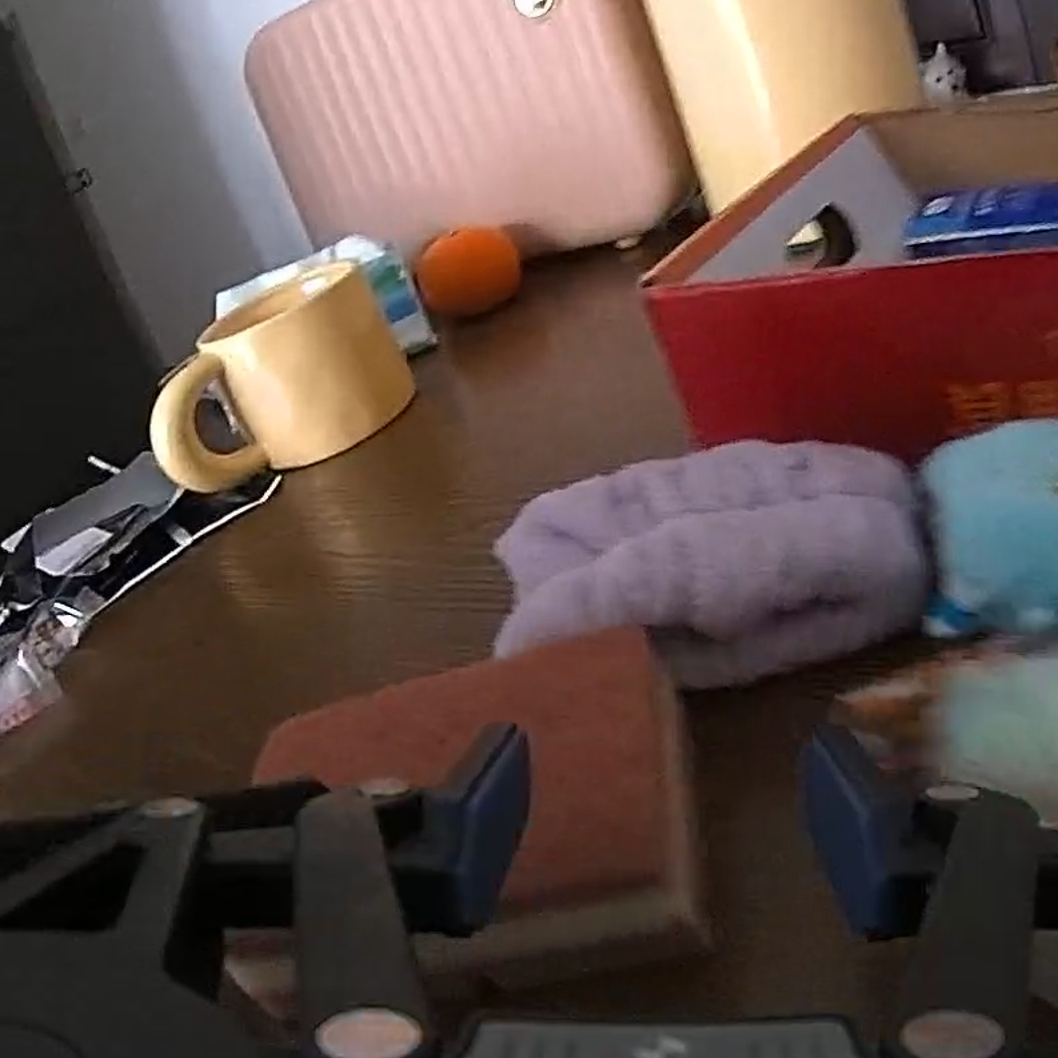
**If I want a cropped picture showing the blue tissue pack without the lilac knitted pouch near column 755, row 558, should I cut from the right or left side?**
Left

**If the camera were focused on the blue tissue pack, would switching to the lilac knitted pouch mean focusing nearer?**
Yes

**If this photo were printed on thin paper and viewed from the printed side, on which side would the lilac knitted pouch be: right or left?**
Right

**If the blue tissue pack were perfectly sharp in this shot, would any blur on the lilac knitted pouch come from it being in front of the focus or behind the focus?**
In front of the focus

